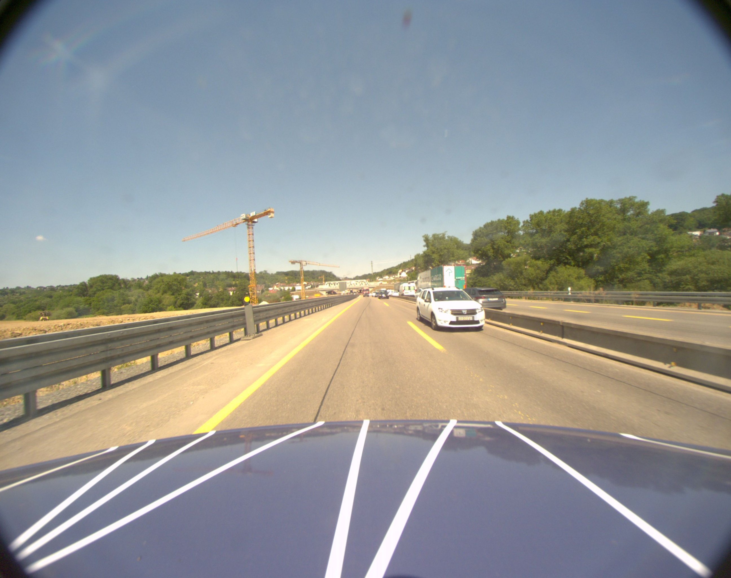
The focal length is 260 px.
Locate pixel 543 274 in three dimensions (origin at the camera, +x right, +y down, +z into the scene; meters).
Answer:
(48.96, -4.77, 71.15)

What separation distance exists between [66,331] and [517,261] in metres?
84.6

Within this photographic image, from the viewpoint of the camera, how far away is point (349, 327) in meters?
11.3

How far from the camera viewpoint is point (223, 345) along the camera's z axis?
8.60 meters

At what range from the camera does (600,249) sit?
69888mm

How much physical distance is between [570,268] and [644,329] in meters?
72.1

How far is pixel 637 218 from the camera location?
69.3 metres

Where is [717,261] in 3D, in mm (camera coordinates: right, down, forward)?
(71847, -6238, 52585)

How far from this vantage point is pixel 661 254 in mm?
67041

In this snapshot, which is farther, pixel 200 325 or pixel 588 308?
pixel 588 308

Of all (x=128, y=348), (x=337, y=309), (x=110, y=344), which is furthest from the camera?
(x=337, y=309)

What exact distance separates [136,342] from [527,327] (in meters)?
9.63

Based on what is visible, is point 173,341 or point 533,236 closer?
point 173,341

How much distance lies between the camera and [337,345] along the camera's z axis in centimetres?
768

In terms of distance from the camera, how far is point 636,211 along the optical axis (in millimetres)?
70014

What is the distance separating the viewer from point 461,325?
1044 cm

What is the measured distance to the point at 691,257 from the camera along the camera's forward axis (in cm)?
5577

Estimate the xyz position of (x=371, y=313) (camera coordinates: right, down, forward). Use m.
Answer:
(0.28, 1.46, 17.05)

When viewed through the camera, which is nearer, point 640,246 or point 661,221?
point 640,246

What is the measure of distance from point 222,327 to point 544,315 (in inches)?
558

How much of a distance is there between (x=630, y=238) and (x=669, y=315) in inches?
2992

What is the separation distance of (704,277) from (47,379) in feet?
294

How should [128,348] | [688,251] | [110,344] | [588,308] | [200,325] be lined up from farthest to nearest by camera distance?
1. [688,251]
2. [588,308]
3. [200,325]
4. [128,348]
5. [110,344]
